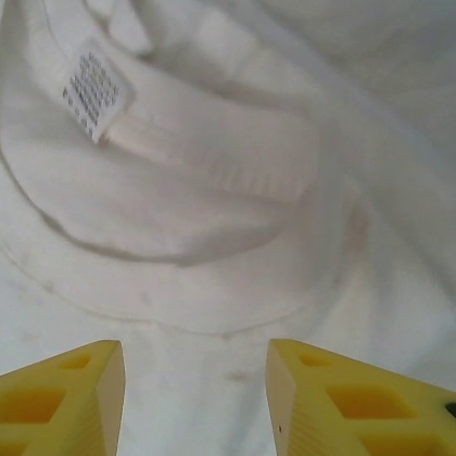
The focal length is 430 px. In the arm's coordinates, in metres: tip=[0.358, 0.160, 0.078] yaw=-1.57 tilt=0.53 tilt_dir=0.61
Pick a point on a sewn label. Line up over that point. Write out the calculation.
Sewn label: pixel (97, 93)
Where the gripper would land: (252, 290)
Error right in the picture ≈ -0.049 m
Error up in the picture ≈ 0.071 m
Picture right, in the arm's axes = (cos(yaw), sin(yaw)) = (cos(-1.57), sin(-1.57)) = (0.001, -1.000)
Picture up, in the arm's axes = (-sin(yaw), cos(yaw)) = (1.000, 0.001)
Move = error right · picture right + error up · picture up = -0.049 · (0.001, -1.000) + 0.071 · (1.000, 0.001) = (0.071, 0.049) m
Target = tip + move = (0.358, 0.160) + (0.071, 0.049) = (0.429, 0.209) m
Distance to move = √(0.071² + 0.049²) = 0.086 m
Lined up already (within 0.02 m)? 0.086 ≥ 0.02, so no
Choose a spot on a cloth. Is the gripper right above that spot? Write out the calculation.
Cloth: pixel (0, 254)
Where the gripper would land: (252, 290)
Error right in the picture ≈ -0.111 m
Error up in the picture ≈ 0.010 m
Picture right, in the arm's axes = (cos(yaw), sin(yaw)) = (cos(-1.57), sin(-1.57)) = (0.001, -1.000)
Picture up, in the arm's axes = (-sin(yaw), cos(yaw)) = (1.000, 0.001)
Move = error right · picture right + error up · picture up = -0.111 · (0.001, -1.000) + 0.010 · (1.000, 0.001) = (0.010, 0.111) m
Target = tip + move = (0.358, 0.160) + (0.010, 0.111) = (0.368, 0.271) m
Distance to move = √(0.010² + 0.111²) = 0.111 m
Lined up (within 0.02 m)? 0.111 ≥ 0.02, so no
